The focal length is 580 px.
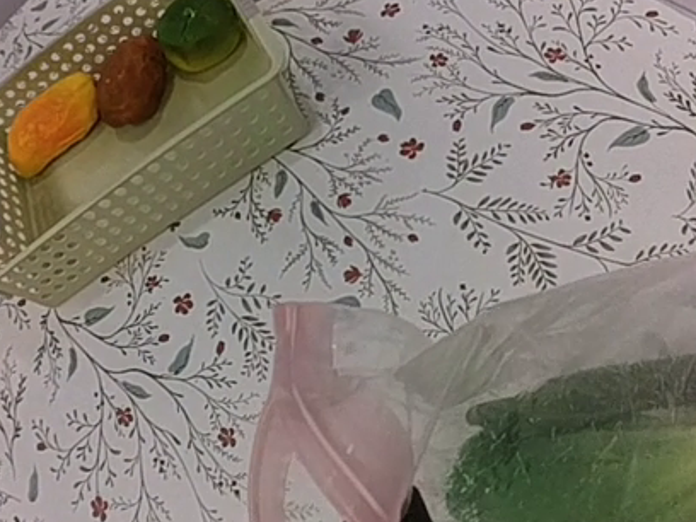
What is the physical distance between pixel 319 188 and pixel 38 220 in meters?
0.28

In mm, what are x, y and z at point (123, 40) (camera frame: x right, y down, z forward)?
(-212, -201, 489)

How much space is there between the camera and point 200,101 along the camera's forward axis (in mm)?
480

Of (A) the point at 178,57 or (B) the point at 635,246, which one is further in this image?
(A) the point at 178,57

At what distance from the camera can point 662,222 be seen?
0.33 meters

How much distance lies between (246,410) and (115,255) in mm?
165

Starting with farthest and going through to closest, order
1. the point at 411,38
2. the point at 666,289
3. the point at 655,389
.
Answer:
the point at 411,38, the point at 666,289, the point at 655,389

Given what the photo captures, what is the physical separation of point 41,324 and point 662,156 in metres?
0.50

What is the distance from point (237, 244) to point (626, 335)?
27.1cm

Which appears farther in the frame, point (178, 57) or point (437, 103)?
point (178, 57)

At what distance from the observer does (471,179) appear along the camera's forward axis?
38.4 centimetres

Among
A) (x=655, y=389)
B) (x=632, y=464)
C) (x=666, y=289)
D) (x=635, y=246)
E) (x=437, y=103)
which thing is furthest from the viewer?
(x=437, y=103)

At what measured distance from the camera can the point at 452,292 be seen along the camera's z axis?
0.36m

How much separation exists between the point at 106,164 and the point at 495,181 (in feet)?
1.10

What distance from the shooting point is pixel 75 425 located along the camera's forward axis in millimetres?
409

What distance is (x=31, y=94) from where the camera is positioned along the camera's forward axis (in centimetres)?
48.5

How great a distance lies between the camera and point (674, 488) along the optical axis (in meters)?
0.23

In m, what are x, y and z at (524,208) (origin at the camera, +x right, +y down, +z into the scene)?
(0.115, -0.033, 0.366)

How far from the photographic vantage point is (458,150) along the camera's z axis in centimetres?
39.5

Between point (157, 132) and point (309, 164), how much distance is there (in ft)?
0.51

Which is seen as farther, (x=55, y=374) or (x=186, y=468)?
(x=55, y=374)

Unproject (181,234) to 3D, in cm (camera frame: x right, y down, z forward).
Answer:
(-12.9, -1.9, 43.9)

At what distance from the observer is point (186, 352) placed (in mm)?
403
